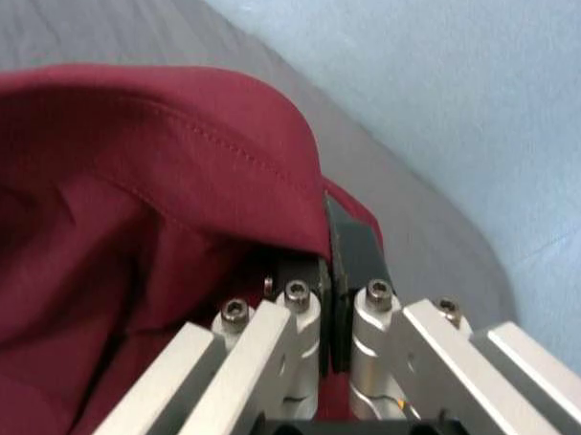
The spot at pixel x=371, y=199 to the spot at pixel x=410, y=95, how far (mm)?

roughly 107 mm

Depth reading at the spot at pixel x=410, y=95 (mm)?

roughly 386 mm

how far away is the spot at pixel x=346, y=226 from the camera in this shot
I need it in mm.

roughly 118 mm

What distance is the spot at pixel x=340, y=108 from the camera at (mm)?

roughly 435 mm

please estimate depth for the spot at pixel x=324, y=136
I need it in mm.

roughly 418 mm

